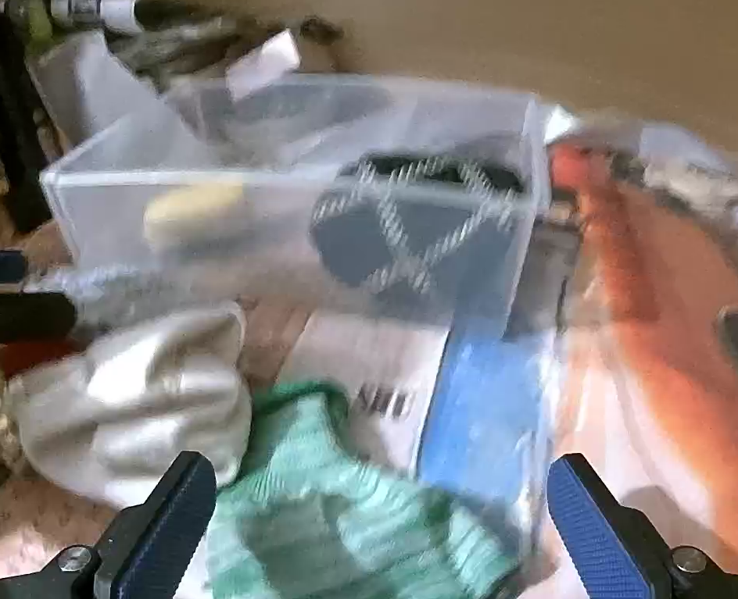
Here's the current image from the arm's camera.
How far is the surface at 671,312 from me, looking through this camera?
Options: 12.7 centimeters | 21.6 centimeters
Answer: 21.6 centimeters
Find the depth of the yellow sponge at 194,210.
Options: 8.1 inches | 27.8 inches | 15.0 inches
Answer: 8.1 inches
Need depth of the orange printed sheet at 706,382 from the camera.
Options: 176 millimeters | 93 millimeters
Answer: 176 millimeters
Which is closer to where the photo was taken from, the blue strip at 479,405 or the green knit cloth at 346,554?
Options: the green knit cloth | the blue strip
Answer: the green knit cloth
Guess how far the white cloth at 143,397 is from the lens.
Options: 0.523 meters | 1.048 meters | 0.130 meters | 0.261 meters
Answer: 0.130 meters
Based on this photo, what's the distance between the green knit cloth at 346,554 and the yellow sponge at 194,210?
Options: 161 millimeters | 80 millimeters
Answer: 161 millimeters
